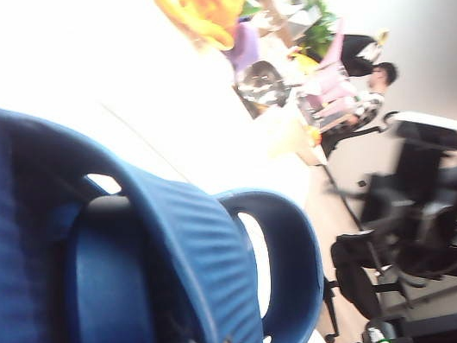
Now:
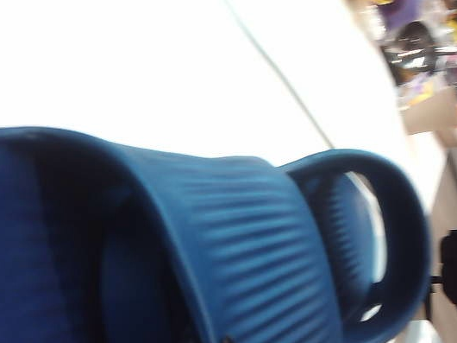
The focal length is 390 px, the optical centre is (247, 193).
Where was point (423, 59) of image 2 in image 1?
[274, 92]
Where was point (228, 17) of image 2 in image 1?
[66, 76]
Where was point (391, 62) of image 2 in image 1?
[245, 98]
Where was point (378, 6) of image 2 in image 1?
[223, 52]
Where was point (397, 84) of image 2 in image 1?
[254, 117]
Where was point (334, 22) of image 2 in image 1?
[184, 68]
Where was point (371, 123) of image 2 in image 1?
[233, 154]
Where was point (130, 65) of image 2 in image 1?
out of view
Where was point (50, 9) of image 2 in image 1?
out of view
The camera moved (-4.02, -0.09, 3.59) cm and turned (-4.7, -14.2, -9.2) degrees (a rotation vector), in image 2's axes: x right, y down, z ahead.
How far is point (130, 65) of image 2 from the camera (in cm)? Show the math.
Same point in image 1: out of view, so can't triangulate
Estimated depth ≈ 27.4 cm
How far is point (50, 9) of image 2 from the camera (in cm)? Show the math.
Same point in image 1: out of view, so can't triangulate
Estimated depth ≈ 23.5 cm
